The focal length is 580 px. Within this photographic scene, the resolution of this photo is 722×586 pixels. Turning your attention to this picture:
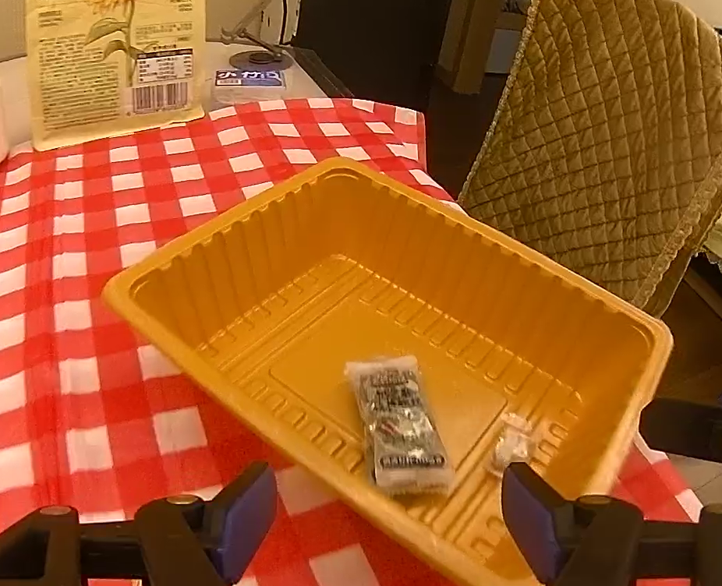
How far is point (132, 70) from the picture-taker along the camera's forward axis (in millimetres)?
539

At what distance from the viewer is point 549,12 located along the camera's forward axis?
0.808 m

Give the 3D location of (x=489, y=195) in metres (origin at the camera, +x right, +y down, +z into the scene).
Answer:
(0.224, -0.173, 1.000)

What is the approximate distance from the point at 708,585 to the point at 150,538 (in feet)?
0.277

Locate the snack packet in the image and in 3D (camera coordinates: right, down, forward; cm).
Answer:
(400,435), at (2.1, 7.6, 30.3)

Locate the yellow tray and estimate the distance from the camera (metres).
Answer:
(219, 245), 0.352 metres

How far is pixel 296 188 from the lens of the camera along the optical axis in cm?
39.5

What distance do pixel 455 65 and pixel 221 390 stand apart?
281.5 centimetres

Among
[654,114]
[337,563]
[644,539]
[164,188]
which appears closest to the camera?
[644,539]

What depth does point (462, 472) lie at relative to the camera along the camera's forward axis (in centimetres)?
31.4

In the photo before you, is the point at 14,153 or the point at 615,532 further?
the point at 14,153

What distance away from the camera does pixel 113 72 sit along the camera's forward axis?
0.528 metres

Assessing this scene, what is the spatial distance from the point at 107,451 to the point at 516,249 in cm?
27.8

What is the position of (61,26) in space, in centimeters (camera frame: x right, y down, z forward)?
(-30.3, -27.2, 48.6)

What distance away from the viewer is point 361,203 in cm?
42.3

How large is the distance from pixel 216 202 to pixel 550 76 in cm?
60.7

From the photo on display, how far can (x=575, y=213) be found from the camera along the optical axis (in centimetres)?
85.8

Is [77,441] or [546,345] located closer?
[77,441]

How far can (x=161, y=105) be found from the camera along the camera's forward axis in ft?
1.865
